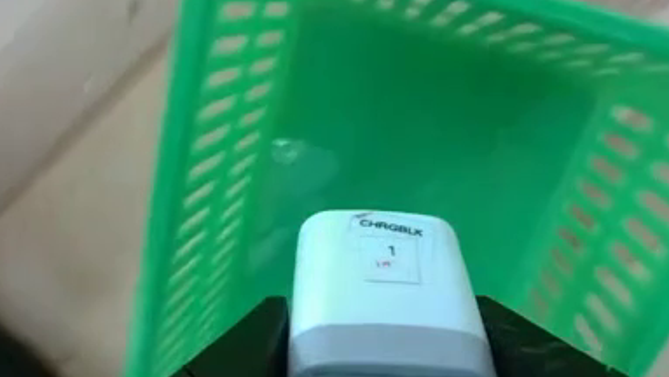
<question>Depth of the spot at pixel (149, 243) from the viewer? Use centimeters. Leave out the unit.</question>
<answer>12.4</answer>
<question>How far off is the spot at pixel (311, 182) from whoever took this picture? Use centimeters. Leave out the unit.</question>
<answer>17.4</answer>
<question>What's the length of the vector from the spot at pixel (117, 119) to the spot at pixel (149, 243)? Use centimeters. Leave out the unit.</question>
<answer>6.5</answer>
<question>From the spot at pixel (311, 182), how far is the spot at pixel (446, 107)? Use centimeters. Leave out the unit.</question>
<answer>4.5</answer>
